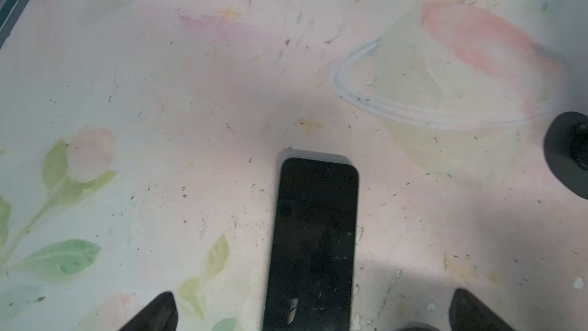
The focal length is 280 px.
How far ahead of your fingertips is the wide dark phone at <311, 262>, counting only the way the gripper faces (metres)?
0.106

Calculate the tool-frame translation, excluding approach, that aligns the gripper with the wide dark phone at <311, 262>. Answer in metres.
right by 0.003, down by 0.102

